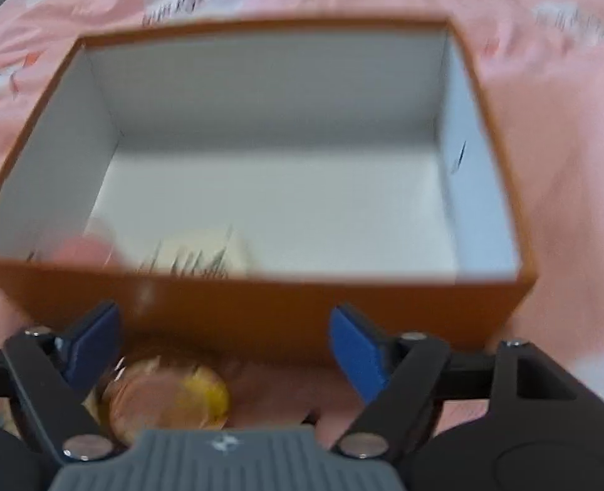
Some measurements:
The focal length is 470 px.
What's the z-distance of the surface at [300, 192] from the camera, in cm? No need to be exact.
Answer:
About 37 centimeters
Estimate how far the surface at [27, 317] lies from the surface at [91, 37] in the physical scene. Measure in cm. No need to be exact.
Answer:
About 23 centimeters
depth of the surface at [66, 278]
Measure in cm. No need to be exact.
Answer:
About 22 centimeters
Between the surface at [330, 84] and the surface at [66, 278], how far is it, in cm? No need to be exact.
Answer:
About 25 centimeters
